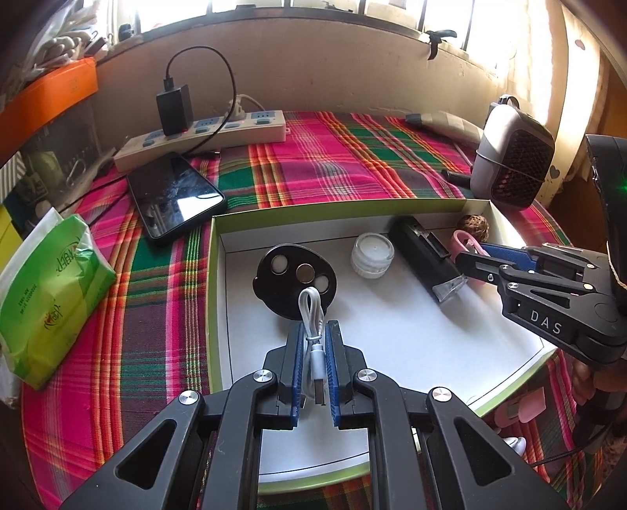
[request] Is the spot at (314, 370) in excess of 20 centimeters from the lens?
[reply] No
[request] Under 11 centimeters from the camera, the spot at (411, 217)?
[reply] No
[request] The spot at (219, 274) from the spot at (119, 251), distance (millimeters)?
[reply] About 119 millimeters
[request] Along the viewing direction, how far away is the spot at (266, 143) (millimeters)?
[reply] About 279 millimeters
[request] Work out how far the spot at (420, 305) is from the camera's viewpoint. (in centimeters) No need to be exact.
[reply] About 15 centimeters
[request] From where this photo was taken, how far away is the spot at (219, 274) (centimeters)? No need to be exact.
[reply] About 14 centimeters
